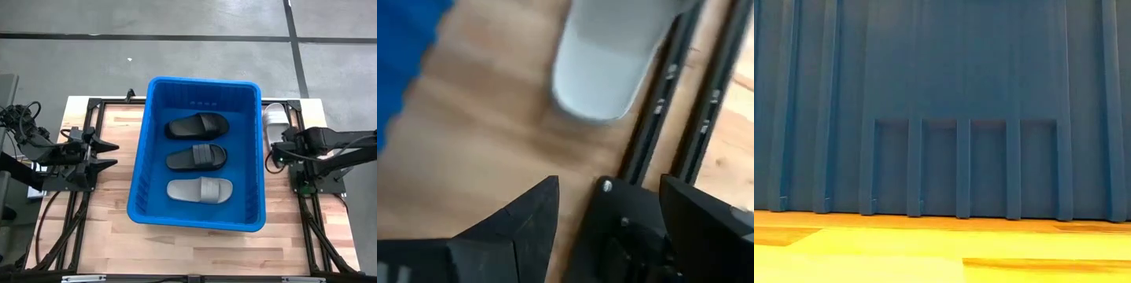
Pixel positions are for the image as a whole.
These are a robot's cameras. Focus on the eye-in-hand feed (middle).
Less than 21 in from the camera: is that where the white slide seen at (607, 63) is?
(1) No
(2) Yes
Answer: 2
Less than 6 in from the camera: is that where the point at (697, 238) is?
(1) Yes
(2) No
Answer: 1
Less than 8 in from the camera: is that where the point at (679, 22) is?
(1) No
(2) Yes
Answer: 1
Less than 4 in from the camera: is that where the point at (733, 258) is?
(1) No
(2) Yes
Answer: 2
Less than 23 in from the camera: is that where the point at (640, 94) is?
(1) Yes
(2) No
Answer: 1
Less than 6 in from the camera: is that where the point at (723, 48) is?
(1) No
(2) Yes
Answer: 1
